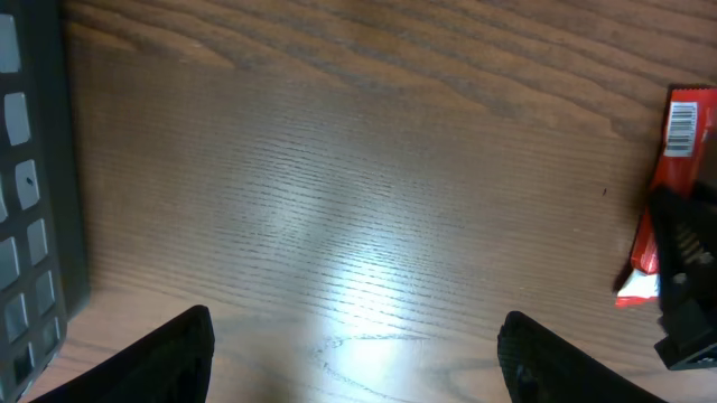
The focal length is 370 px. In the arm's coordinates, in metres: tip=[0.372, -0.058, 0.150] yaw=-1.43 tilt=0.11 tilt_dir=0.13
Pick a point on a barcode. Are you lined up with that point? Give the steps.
Barcode: pixel (683, 110)
Going straight down, the gripper lands at: (360, 172)
Offset right in the image ≈ 0.199 m
Offset up in the image ≈ 0.044 m
Image right, in the arm's axes = (cos(yaw), sin(yaw)) = (cos(-1.43), sin(-1.43)) = (0.140, -0.990)
Image up, in the arm's axes = (-sin(yaw), cos(yaw)) = (0.990, 0.140)
Move = offset right * image right + offset up * image up = 0.199 * (0.140, -0.990) + 0.044 * (0.990, 0.140) = (0.071, -0.191) m
Target = tip + move = (0.372, -0.058) + (0.071, -0.191) = (0.443, -0.249) m
Distance to move = sqrt(0.071^2 + (-0.191)^2) = 0.204 m
Lined up (within 0.02 m)? 0.204 >= 0.02, so no
